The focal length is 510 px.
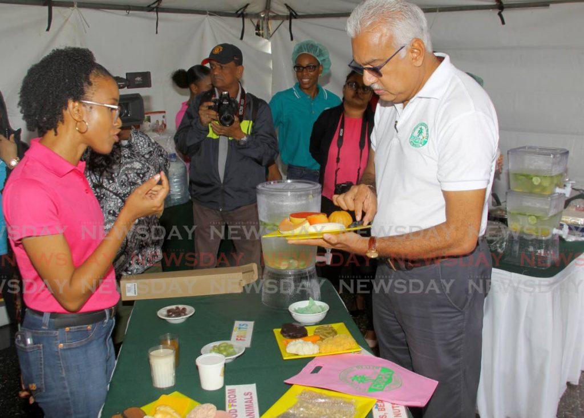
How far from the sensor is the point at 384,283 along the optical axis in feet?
6.70

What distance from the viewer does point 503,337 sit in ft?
8.90

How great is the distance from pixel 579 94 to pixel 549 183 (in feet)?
3.64

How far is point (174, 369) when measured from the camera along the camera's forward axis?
1704mm

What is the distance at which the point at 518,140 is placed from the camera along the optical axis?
12.8ft

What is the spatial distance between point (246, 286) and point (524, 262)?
5.00ft

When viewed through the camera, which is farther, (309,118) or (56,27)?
(309,118)

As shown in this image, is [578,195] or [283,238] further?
[578,195]

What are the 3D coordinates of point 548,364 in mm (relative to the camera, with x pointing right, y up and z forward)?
(1300, -785, 2568)

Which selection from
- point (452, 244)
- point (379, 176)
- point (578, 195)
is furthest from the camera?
point (578, 195)

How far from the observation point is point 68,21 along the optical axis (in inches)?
147

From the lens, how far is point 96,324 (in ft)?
5.84

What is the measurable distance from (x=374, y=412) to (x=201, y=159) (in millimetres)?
2520

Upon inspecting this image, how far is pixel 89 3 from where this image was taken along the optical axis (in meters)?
3.83

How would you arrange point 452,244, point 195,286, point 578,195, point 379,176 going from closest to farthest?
point 452,244 → point 379,176 → point 195,286 → point 578,195

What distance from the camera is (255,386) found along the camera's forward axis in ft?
5.36

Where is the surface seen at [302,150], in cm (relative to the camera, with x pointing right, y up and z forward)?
(9, 49, 432)

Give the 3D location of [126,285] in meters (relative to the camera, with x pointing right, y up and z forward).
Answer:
(-0.78, -0.36, 2.41)

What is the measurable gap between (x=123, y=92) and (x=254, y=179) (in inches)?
61.0

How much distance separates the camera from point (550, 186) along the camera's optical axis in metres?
2.84

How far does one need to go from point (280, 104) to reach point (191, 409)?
3.23 metres

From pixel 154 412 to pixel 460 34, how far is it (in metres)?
3.57
